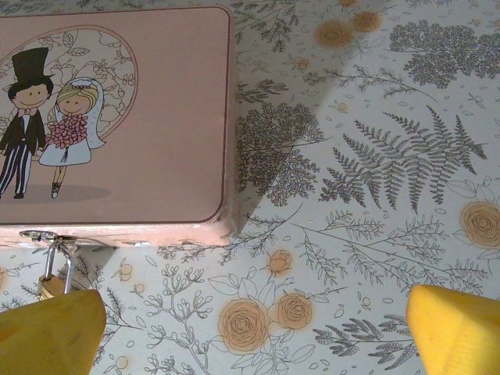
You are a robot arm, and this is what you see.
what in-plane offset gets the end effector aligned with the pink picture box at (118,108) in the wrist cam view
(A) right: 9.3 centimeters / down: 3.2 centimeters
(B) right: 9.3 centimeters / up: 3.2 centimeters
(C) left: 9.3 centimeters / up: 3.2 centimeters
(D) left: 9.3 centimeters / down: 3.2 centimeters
C
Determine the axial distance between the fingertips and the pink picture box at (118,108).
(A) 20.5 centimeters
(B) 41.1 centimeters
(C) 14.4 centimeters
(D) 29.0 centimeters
C
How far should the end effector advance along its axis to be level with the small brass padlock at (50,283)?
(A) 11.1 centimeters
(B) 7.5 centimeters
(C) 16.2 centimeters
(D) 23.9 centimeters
A
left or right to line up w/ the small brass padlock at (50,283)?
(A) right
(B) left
B
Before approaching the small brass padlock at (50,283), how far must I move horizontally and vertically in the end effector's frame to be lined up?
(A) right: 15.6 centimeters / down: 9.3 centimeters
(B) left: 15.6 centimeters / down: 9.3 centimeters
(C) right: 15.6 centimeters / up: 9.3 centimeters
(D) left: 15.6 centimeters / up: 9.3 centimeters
B
